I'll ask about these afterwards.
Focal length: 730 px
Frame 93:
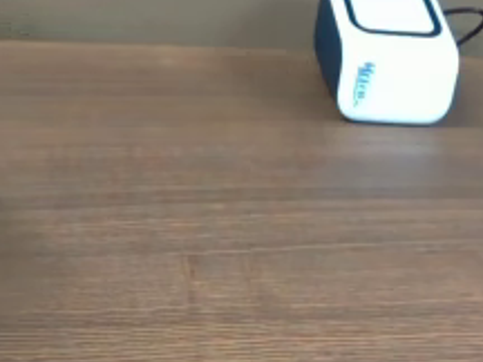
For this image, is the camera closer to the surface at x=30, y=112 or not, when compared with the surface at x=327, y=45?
Yes.

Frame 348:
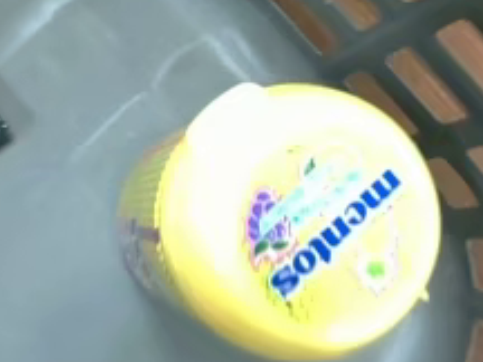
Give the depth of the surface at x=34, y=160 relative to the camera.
21.0 cm or so.

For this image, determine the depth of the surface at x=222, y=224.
13.1 cm from the camera.

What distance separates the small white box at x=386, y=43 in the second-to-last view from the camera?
Close to 52.8 cm.

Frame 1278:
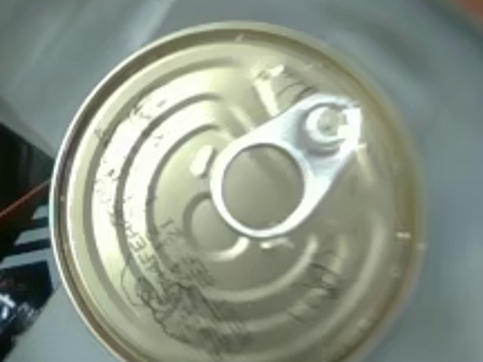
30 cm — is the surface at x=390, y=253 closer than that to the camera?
Yes.

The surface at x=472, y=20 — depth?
Its depth is about 16.9 cm.

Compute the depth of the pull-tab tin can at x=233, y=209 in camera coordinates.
That's 18.0 cm.

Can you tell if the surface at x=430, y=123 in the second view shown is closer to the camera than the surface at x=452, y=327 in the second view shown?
Yes.

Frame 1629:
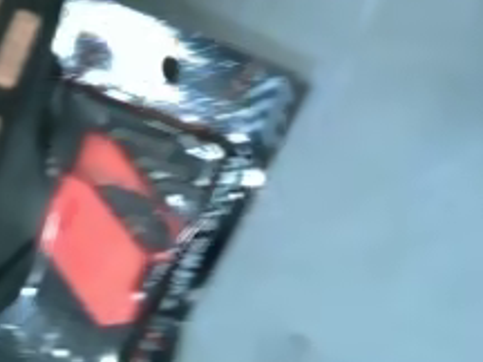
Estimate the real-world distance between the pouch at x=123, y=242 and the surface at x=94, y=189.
Somewhere around 2.0 cm.

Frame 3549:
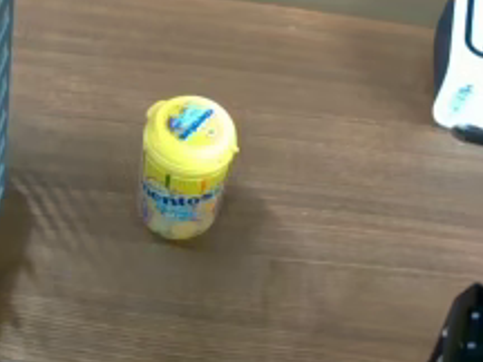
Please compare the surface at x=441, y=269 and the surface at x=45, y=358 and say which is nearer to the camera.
The surface at x=45, y=358, it seems.

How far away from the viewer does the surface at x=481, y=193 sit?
Approximately 57.1 cm.

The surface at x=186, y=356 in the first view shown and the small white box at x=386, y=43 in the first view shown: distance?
roughly 29.2 cm

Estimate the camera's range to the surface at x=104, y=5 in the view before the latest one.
I'd say 24.2 cm.

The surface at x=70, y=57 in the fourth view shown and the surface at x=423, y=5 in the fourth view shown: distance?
Somewhere around 11.7 cm.

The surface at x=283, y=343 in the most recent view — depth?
Depth: 46.6 cm.

